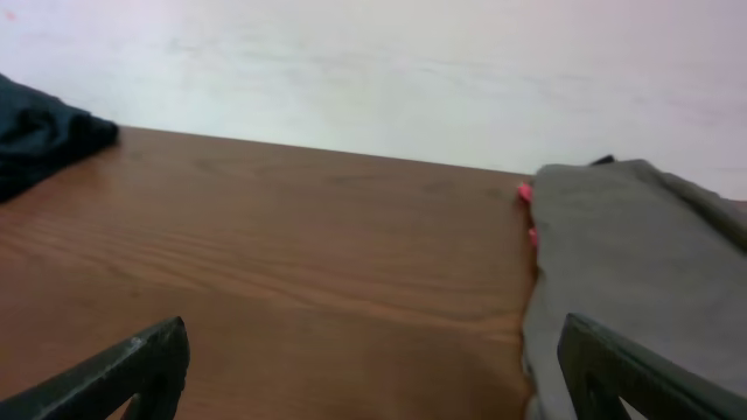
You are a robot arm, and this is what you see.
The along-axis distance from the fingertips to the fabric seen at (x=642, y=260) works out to 24.3 cm.
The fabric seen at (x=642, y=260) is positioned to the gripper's right.
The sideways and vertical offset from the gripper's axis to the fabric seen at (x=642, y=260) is 26.5 cm right and 12.8 cm down.
